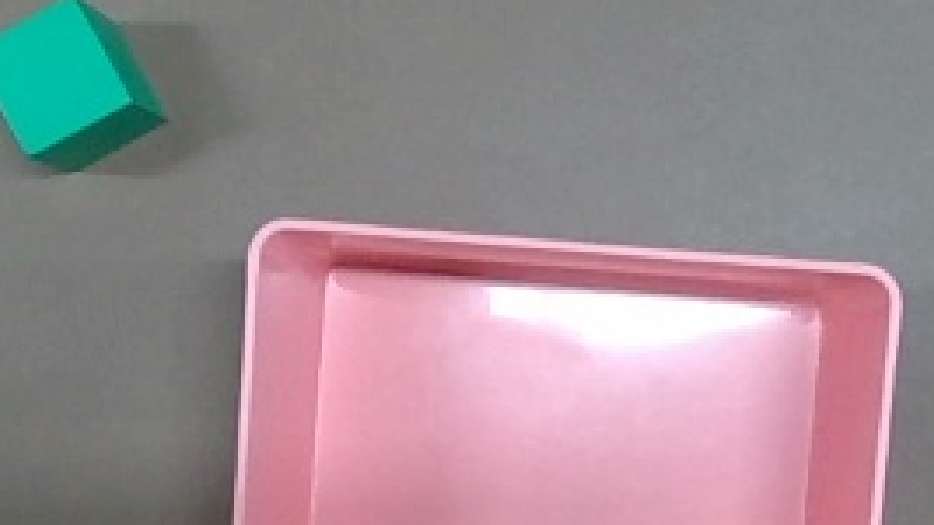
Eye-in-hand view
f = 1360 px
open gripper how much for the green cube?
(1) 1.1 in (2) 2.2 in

2

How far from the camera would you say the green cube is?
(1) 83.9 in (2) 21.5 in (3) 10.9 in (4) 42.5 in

2

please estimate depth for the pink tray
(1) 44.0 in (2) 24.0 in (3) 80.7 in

2

